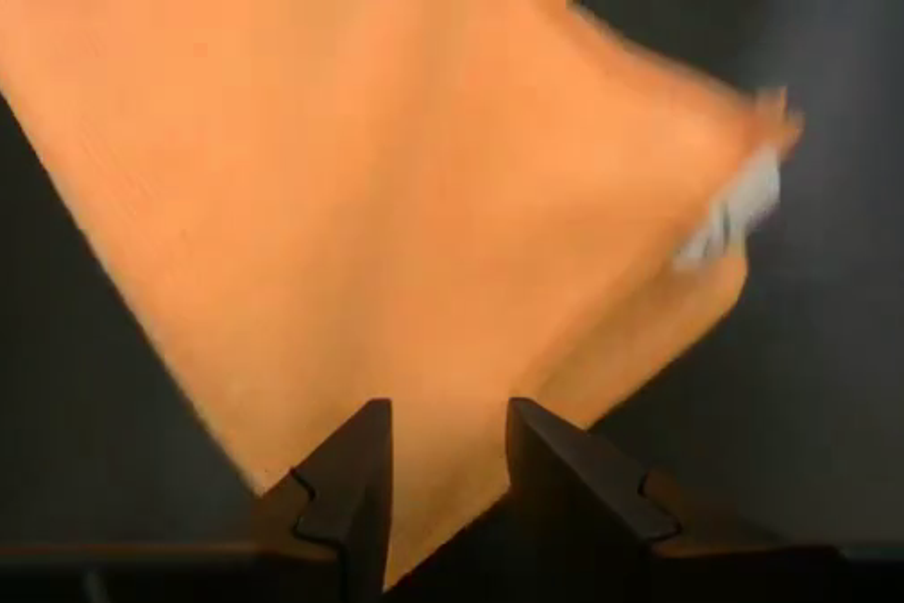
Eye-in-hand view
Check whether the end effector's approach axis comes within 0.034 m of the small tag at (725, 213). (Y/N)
N
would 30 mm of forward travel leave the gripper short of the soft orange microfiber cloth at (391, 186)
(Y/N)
Y
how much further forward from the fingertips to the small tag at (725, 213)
44 mm
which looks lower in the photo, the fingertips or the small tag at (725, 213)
the fingertips
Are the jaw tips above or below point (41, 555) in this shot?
above
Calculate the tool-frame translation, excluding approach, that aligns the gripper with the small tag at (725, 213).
69 mm to the right, then 34 mm up
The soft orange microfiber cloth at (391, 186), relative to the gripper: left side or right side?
left
